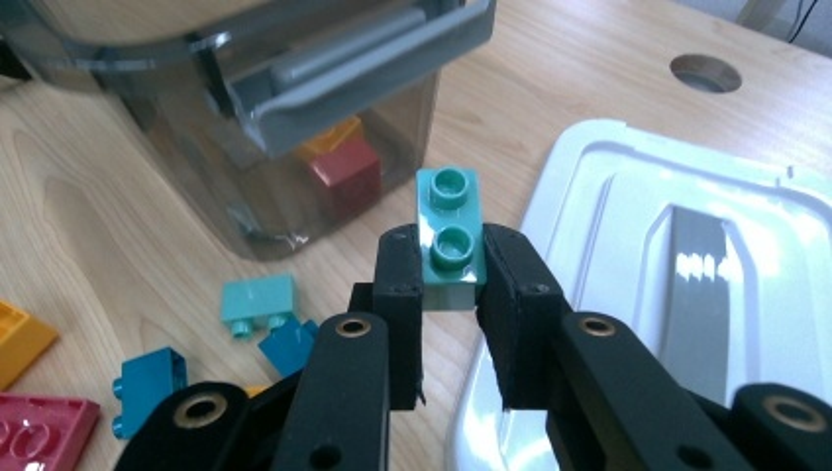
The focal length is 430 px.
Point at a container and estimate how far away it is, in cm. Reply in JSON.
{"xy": [301, 67], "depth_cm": 12.7}
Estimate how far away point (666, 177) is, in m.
0.24
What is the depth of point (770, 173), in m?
0.24
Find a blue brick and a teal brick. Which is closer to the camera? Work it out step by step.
Blue brick: at (448, 216), depth ~ 10.6 cm
Teal brick: at (258, 299), depth ~ 19.2 cm
Compare the depths: 10.6 < 19.2
Closer to the camera: blue brick
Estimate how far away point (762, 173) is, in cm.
24.3
